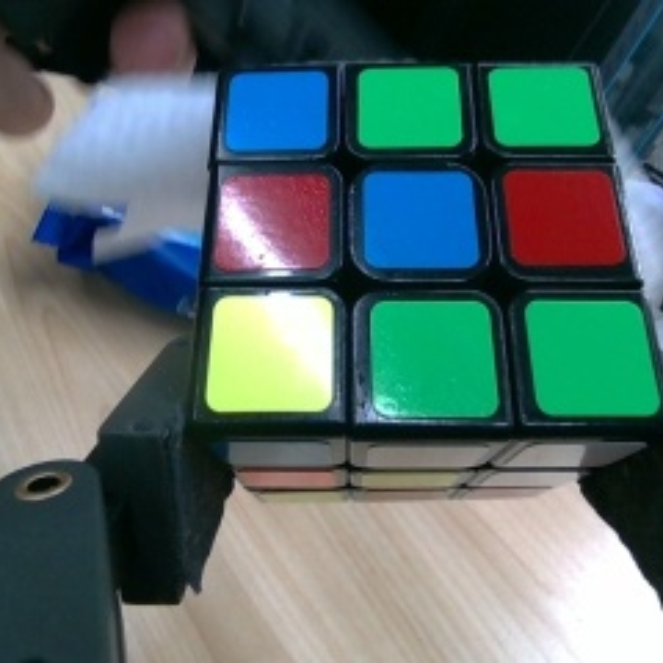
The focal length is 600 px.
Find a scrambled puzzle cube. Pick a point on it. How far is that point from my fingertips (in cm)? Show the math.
Where the fingertips would meet: at (402, 366), depth ≈ 11.2 cm
Scrambled puzzle cube: at (426, 366), depth ≈ 7.0 cm
Forward = object depth - fingertip depth = 7.0 - 11.2 = -4.2 cm
Right of the fingertips ≈ 0.0 cm
Down from the fingertips ≈ -0.2 cm
Straight-line distance = sqrt(forward^2 + right^2 + down^2) = sqrt((-4.2)^2 + 0.0^2 + (-0.2)^2) = 4.2 cm
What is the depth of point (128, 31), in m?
0.143
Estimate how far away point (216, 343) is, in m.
0.072
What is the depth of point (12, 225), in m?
0.284
